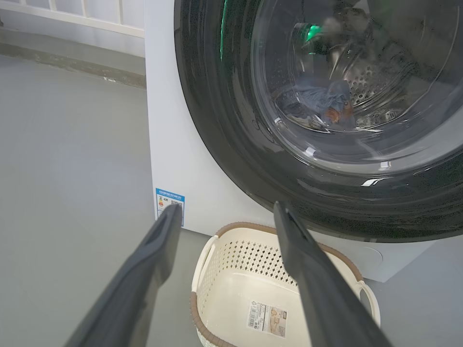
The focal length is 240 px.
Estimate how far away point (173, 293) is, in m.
0.447
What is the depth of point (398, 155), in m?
0.351
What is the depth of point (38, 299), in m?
0.391
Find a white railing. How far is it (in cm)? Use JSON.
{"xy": [84, 20], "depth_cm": 102.6}
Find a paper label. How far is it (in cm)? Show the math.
Location: (266, 316)
Opposite edges: (248, 313), (286, 324)
Apparent span = sqrt((286 - 248)^2 + (324 - 313)^2) = 40 px
Physical span ≈ 7.4 cm
Distance from the camera = focal length * physical span / apparent span = 240 * 7.4 / 40 = 44.4 cm
